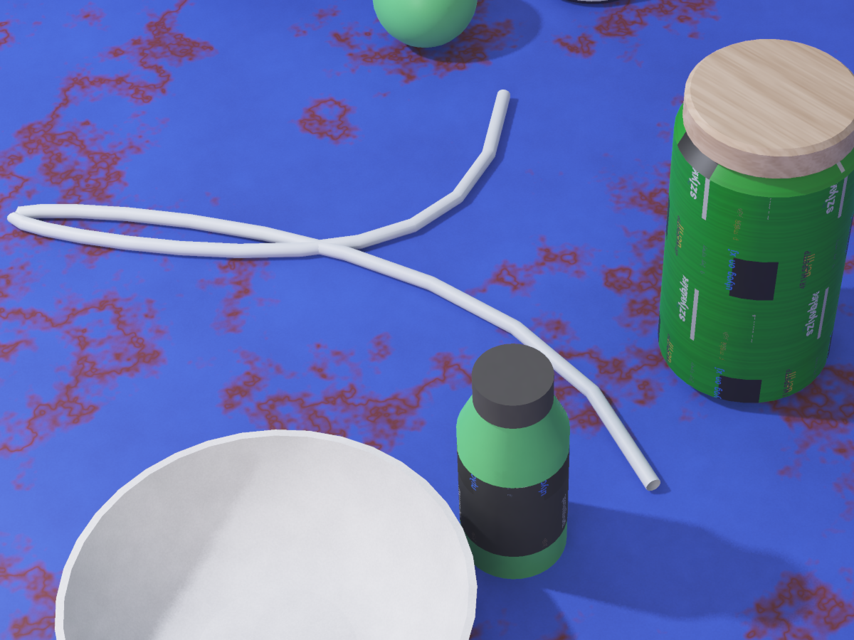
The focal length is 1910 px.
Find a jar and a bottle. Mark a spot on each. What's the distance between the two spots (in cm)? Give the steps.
Jar: at (757, 220), depth ≈ 72.4 cm
Bottle: at (513, 464), depth ≈ 70.1 cm
Gap in the image plane ≈ 13.0 cm
Depth gap = 72.4 − 70.1 = 2.3 cm
Distance = √(gap in the image plane² + depth gap²) = √(13.0² + 2.3²) = 13.2 cm
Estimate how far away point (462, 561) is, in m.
0.706
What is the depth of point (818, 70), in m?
0.732
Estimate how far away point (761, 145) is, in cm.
70.4
